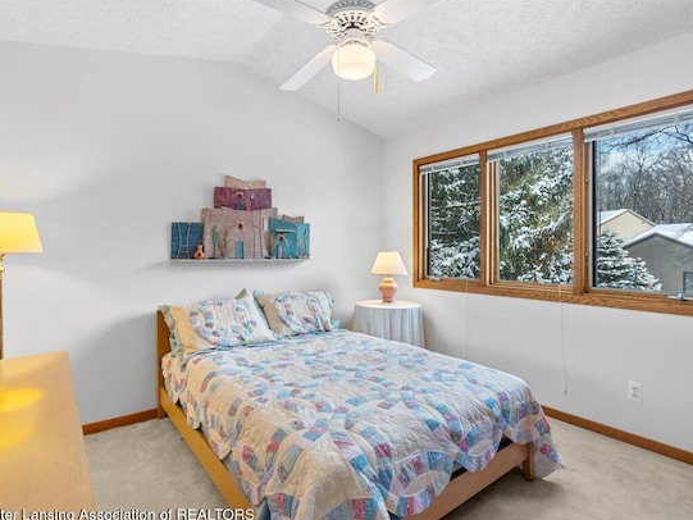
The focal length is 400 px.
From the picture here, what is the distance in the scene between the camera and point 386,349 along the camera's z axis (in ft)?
9.19

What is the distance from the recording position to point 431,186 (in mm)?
4157

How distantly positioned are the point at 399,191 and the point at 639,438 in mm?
2878

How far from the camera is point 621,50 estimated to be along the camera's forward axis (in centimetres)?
263

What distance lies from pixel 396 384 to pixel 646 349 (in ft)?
5.62

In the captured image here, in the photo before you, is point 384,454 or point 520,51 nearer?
point 384,454

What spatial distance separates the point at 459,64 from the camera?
3.01 metres

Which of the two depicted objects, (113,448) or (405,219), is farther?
(405,219)

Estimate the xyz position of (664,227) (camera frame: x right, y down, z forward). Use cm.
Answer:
(203, -21, 262)

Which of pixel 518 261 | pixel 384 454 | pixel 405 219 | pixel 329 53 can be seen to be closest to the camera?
pixel 384 454

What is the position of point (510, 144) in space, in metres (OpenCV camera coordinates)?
(1.34, -0.95, 3.33)

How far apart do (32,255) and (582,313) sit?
3815 millimetres

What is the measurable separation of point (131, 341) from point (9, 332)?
73cm

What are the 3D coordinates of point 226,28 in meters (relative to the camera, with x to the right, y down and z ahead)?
(-0.87, -1.67, 2.89)

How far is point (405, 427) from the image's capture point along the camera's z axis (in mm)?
1659

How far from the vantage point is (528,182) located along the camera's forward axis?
11.0 feet

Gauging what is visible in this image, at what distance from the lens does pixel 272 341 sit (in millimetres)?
3044

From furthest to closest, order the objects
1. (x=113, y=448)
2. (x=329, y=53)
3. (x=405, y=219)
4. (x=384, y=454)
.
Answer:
1. (x=405, y=219)
2. (x=113, y=448)
3. (x=329, y=53)
4. (x=384, y=454)

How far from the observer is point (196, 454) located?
7.38 ft

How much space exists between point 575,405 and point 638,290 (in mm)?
917

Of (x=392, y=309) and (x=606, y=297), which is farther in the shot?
(x=392, y=309)

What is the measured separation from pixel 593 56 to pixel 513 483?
107 inches

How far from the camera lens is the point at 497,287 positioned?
345cm
